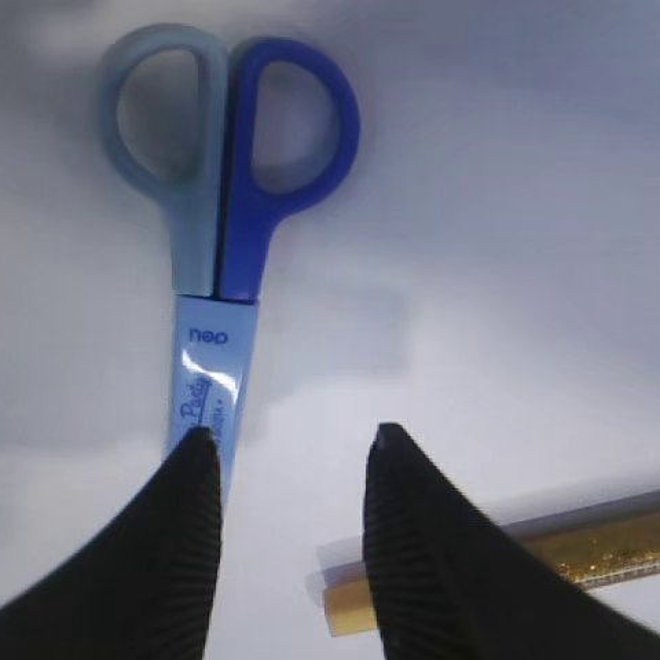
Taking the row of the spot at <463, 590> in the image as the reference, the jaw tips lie above it.
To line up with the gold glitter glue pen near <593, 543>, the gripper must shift right.
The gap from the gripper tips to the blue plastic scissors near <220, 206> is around 0.05 meters.
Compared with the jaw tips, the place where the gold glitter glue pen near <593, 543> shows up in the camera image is lower.
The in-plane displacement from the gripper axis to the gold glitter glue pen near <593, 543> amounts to 0.07 meters right and 0.05 meters down.
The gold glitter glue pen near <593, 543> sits 0.16 meters from the camera.
